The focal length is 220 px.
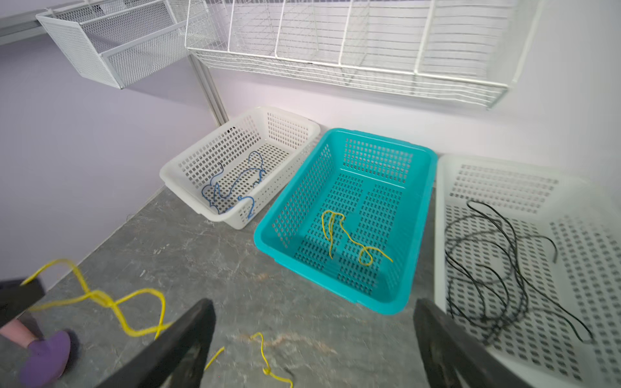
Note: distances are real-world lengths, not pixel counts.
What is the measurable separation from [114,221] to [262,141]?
1.514 feet

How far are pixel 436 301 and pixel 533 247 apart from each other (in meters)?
0.294

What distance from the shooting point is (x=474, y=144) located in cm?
47.6

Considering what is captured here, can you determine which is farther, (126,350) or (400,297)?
(126,350)

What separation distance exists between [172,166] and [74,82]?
0.240 metres

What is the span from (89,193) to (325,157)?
0.589 metres

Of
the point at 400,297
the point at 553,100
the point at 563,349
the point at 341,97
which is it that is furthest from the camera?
the point at 341,97

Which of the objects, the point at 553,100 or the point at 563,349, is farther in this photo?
the point at 553,100

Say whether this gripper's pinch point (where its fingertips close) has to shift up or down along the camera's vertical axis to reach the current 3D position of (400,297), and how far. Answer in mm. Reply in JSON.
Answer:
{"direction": "down", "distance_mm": 92}

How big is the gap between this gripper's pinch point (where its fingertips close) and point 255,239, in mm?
305

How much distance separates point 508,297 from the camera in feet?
1.170

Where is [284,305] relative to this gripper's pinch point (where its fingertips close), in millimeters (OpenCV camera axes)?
(-54, 158, 311)

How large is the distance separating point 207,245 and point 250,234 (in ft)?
0.330

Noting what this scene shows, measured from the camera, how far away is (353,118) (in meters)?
0.575

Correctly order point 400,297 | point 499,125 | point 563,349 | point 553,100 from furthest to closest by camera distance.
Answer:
point 499,125
point 553,100
point 563,349
point 400,297

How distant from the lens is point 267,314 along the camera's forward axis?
39.9 cm

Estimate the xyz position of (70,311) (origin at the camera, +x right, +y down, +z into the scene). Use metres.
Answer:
(-0.492, 0.236, 0.439)

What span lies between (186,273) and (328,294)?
305mm

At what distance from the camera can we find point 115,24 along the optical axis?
1.573ft

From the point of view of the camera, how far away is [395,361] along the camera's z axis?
33.8 cm

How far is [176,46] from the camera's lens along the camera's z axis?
47.7cm

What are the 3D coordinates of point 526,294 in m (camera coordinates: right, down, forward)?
(0.355, 0.169, 0.364)

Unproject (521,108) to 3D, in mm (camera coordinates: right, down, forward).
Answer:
(381, -134, 400)

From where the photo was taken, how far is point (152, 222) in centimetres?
56.2

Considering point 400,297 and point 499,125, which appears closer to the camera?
point 400,297

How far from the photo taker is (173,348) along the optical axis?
0.071 metres

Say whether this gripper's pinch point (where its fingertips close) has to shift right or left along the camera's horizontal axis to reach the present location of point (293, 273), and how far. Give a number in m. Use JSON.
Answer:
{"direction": "left", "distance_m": 0.041}
